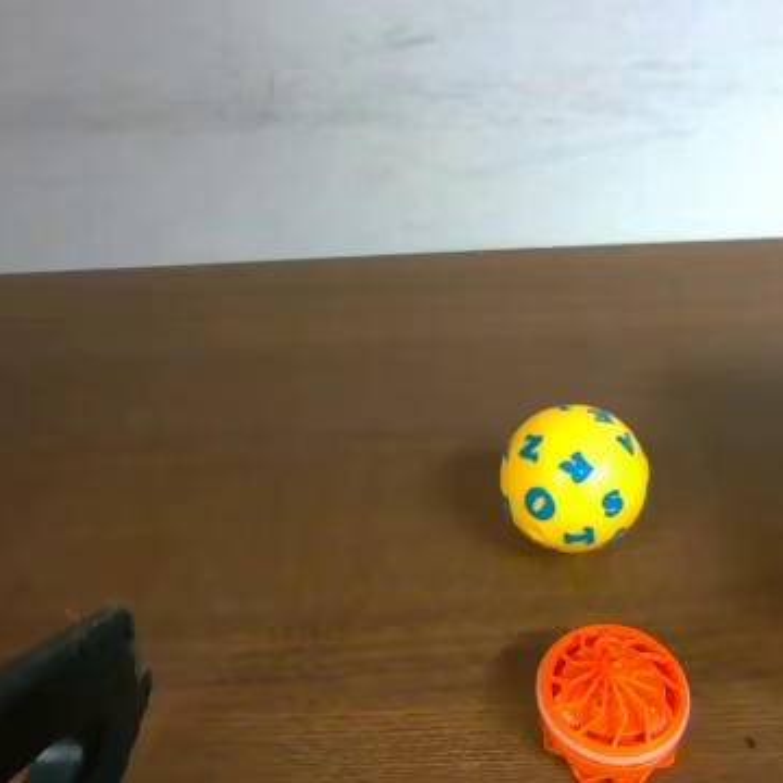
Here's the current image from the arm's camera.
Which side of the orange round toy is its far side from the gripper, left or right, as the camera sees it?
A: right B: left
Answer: A
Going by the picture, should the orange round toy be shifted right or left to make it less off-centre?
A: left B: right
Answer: A
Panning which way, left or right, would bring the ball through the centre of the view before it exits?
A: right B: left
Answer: A
